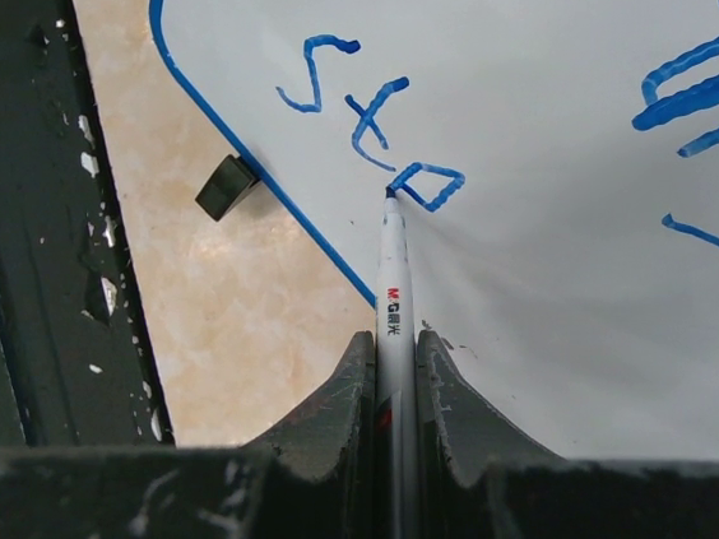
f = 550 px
Q: Guess how far the spot at pixel (638,377) is from the lens.
[1] 297 mm [2] 154 mm
A: [2] 154 mm
Q: Guess how far the spot at pixel (356,363) is from the lens.
[1] 847 mm [2] 114 mm [3] 434 mm [4] 222 mm
A: [2] 114 mm
Q: Guess how far the spot at pixel (329,329) is from the lens.
[1] 82 mm [2] 145 mm [3] 47 mm [4] 256 mm
A: [4] 256 mm
Q: Guess how far the spot at pixel (689,17) is from the lens.
[1] 97 mm [2] 228 mm [3] 349 mm [4] 149 mm
A: [1] 97 mm
